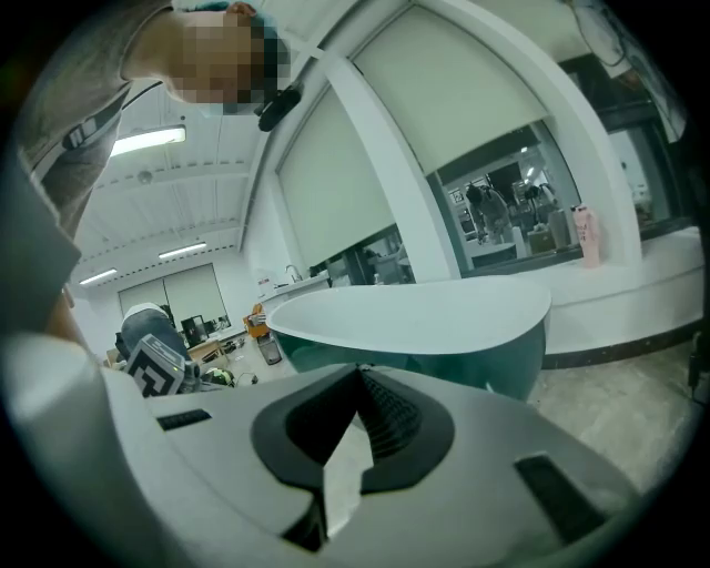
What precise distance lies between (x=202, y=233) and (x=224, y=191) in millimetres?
1367

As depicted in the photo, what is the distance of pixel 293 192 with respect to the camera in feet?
6.35

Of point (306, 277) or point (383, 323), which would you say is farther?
point (306, 277)

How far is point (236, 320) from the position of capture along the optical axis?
4676 mm

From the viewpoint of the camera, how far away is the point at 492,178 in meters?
0.73

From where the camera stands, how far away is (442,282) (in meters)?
0.77

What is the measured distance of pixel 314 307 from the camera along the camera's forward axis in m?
1.17

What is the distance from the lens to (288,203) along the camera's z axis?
6.864ft

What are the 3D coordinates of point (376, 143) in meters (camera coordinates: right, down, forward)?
(0.130, -0.818, 0.829)

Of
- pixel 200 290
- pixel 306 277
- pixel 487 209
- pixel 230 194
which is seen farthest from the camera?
pixel 200 290

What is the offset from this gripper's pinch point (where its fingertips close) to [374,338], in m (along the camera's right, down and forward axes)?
(0.131, 0.312, 0.914)

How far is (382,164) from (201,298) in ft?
20.22

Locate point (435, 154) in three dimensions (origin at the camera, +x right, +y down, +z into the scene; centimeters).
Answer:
(45.6, -71.6, 76.2)

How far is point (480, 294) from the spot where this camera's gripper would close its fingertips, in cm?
73.4

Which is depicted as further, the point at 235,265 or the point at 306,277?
the point at 235,265

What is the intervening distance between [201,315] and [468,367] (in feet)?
20.98

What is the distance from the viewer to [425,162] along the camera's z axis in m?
0.82

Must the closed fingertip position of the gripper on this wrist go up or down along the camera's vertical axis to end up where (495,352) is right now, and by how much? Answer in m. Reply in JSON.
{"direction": "down", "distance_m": 0.072}

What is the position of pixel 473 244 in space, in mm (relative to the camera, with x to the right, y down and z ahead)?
(775, -239, 952)

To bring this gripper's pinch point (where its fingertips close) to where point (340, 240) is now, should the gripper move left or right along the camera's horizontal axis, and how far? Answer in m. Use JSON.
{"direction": "left", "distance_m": 0.132}

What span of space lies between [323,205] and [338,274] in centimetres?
78.8

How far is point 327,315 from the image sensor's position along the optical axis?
1.16 m

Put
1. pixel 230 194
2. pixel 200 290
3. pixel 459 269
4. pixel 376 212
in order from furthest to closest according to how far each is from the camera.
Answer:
pixel 200 290 > pixel 230 194 > pixel 376 212 > pixel 459 269

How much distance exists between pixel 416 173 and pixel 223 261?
6061 millimetres

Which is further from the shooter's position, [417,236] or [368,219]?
[368,219]

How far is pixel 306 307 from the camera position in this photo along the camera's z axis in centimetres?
114.3

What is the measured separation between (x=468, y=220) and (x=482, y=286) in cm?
55.5
